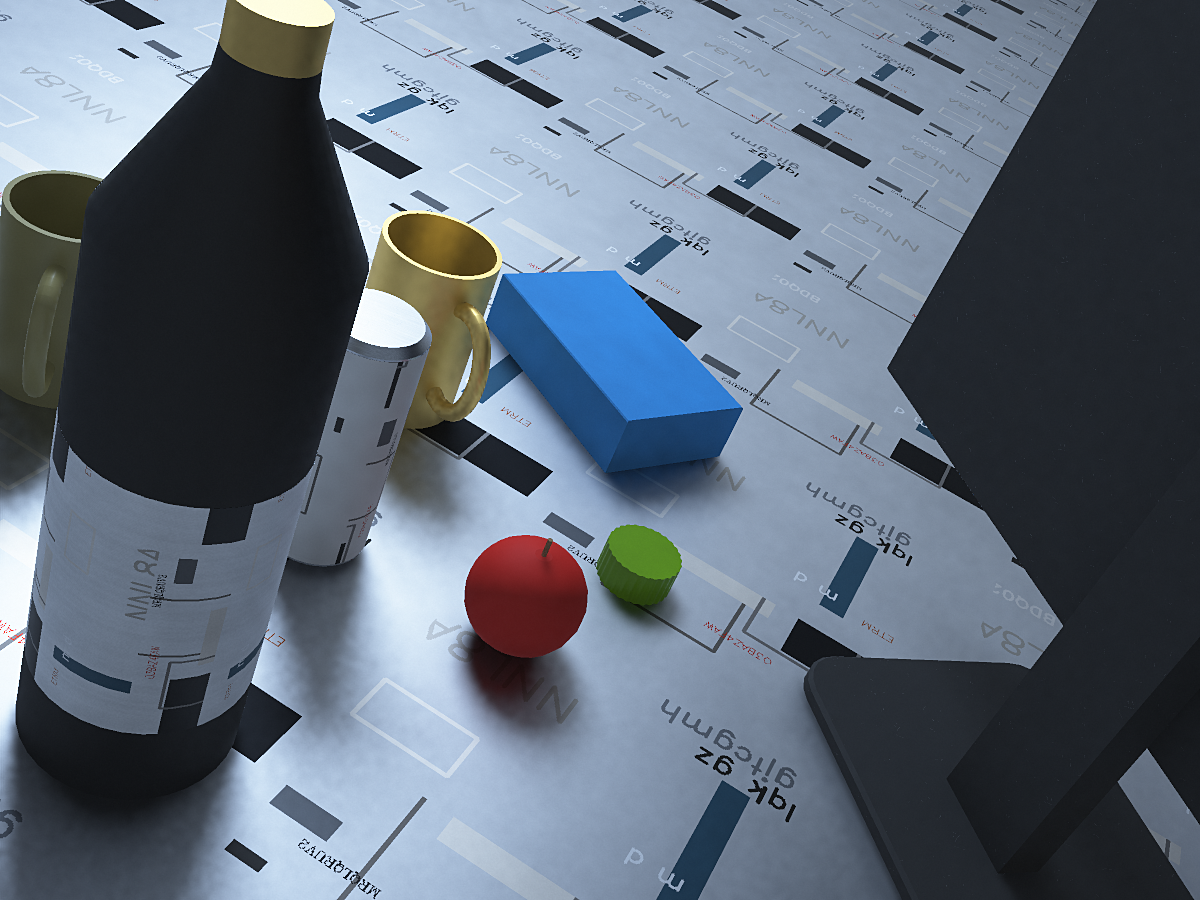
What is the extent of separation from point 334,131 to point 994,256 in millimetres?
531

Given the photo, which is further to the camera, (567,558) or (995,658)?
(995,658)

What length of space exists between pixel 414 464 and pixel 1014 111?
1.233m

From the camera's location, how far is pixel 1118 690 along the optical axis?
58.7 centimetres

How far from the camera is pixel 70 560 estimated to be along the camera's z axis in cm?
46.3

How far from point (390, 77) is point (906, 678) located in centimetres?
69.0

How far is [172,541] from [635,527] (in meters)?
0.335

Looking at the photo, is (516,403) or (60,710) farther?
(516,403)

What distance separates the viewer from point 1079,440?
658 mm

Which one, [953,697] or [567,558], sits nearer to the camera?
[567,558]

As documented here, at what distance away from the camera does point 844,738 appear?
0.681 meters

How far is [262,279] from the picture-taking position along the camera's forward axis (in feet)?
1.306

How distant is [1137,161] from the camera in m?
0.641

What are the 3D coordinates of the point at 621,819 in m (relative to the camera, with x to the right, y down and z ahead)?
(0.010, 0.165, 0.604)

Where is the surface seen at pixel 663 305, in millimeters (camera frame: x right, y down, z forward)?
(47, -106, 993)

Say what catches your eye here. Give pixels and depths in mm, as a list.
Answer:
- can [361,430]: 609 mm
- mug [441,304]: 723 mm

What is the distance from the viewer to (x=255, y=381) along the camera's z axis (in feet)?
1.364

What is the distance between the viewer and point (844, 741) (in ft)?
2.228
